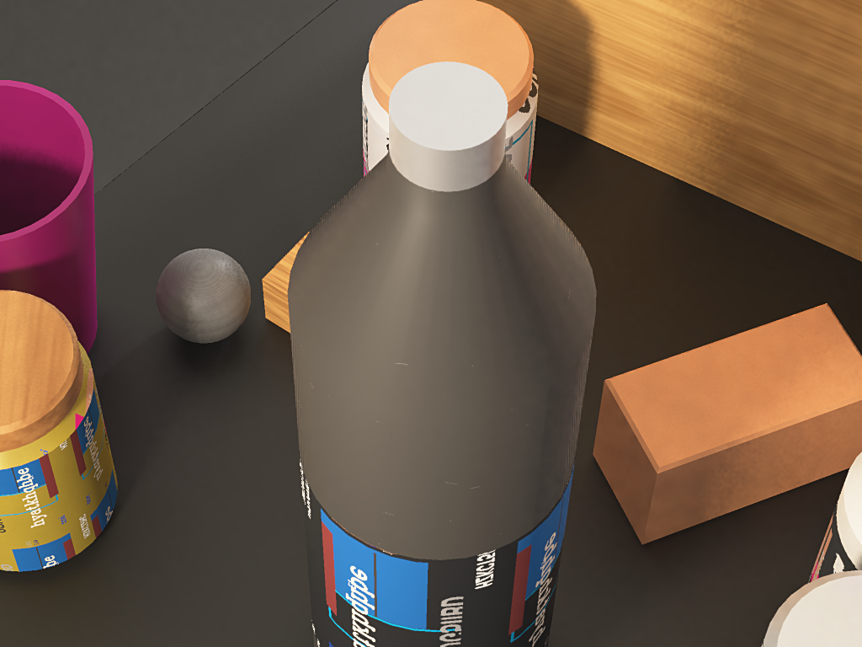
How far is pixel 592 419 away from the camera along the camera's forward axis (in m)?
0.80

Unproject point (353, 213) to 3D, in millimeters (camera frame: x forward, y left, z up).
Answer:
(518, 21, 30)

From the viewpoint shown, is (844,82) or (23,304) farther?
(844,82)

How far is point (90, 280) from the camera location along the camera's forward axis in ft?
2.56

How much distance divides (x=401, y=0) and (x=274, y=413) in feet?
0.81

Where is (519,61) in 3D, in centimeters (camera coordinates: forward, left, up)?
(78.7, -3.6, 10.7)

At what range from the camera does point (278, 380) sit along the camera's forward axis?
2.658 feet

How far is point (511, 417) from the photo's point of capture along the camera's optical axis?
530 mm

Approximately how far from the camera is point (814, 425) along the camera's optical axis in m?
0.74

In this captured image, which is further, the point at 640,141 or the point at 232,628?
the point at 640,141

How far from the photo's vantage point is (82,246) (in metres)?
0.75

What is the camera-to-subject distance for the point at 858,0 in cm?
74.5

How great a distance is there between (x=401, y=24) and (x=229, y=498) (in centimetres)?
20.7

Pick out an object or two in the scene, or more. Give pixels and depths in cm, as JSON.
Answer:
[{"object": "ball", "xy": [203, 296], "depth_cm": 79.1}, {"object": "block", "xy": [731, 422], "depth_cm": 73.4}]

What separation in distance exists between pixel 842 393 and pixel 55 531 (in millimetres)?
306

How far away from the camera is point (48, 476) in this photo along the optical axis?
703 mm

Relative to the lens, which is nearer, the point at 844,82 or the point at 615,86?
the point at 844,82

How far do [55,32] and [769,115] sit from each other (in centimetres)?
147.3
